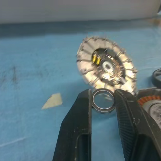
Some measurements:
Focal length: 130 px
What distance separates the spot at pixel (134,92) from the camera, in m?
0.169 metres

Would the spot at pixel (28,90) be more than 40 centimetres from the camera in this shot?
no

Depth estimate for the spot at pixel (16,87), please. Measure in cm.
22.4 centimetres

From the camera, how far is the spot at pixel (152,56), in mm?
355 millimetres

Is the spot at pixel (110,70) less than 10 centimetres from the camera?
no

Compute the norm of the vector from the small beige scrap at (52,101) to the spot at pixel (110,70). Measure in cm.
9.6 centimetres

